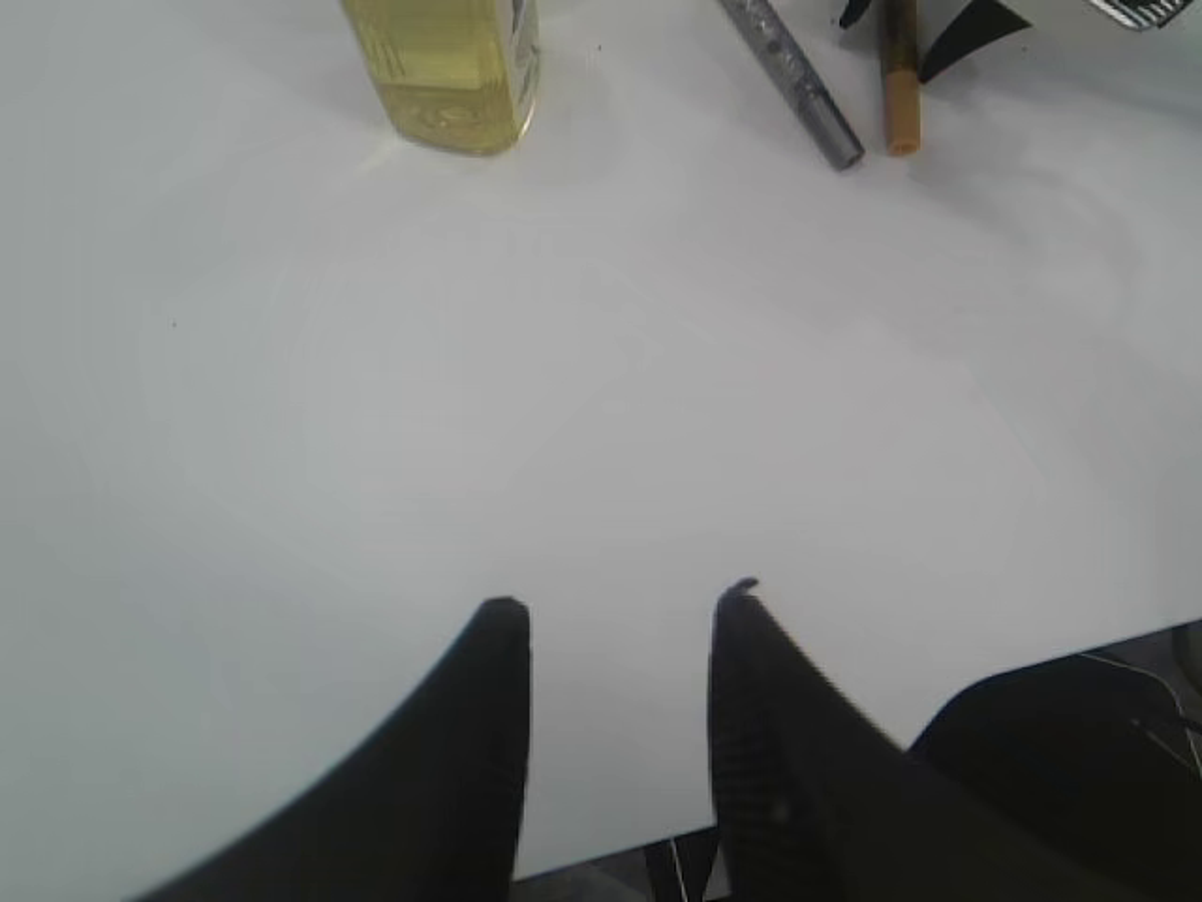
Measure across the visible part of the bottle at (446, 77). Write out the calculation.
Real span ≈ 6.6 cm
Edge pixels: (370, 77), (538, 77)
Span in the image = 538 - 370 = 168 px
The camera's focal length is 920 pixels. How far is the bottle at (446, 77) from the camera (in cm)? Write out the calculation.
Depth = focal length × real span / span in the image = 920 × 6.6 / 168 = 36.1 cm
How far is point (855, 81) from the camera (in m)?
0.40
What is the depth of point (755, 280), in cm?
37.6
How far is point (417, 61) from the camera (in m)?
0.33
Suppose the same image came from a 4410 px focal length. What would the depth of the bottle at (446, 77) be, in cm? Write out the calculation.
Depth = focal length × real span / span in the image = 4410 × 6.6 / 168 = 173.2 cm
